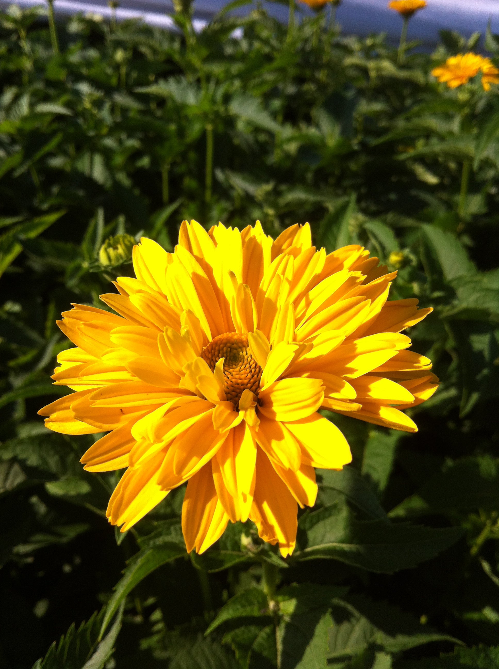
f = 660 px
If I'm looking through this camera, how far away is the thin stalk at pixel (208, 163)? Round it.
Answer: In this image, the depth of the thin stalk at pixel (208, 163) is roughly 26 cm.
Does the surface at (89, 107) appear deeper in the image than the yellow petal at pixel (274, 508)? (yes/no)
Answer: Yes.
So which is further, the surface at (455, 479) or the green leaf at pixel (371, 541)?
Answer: Depth comparison of the surface at (455, 479) and the green leaf at pixel (371, 541): the farther is the surface at (455, 479).
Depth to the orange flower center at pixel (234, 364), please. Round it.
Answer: The camera is separated from the orange flower center at pixel (234, 364) by 14 cm.
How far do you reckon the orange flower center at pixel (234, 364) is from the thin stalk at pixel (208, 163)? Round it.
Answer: Measured point to point, the orange flower center at pixel (234, 364) and the thin stalk at pixel (208, 163) are 14 cm apart.
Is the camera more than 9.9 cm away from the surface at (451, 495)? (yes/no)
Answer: Yes.
